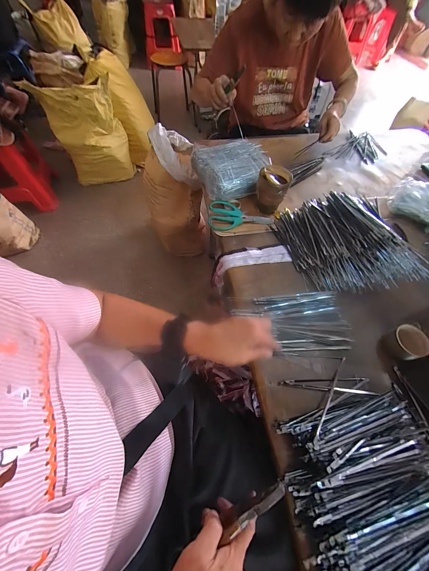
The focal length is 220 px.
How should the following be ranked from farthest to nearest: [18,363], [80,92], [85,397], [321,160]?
1. [80,92]
2. [321,160]
3. [85,397]
4. [18,363]

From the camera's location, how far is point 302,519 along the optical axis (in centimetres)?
32.9

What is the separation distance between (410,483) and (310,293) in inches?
13.37

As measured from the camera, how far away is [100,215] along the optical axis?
1.556 meters

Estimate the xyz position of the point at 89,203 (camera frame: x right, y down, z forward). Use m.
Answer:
(-0.922, -0.604, 1.640)

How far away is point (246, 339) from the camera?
32.1cm

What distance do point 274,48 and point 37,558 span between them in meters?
1.320

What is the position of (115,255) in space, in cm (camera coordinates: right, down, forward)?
(-60.8, -18.5, 136.9)

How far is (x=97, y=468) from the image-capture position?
0.237 m

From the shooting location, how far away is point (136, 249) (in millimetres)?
1368

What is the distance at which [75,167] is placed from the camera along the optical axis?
4.986 feet

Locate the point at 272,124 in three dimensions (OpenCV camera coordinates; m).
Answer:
(0.253, -0.706, 0.977)

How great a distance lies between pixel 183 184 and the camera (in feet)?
3.251

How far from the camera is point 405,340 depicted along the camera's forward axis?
1.477 feet

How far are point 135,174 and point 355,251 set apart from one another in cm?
171.6

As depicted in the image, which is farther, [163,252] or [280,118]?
[163,252]

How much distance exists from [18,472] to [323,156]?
107.2cm

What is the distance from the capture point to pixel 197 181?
3.163ft

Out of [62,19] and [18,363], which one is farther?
[62,19]

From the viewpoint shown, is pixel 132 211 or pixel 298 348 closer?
pixel 298 348

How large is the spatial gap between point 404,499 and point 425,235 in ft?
2.166

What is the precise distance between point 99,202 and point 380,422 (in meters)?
1.889

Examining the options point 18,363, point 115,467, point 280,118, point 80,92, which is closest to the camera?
point 18,363
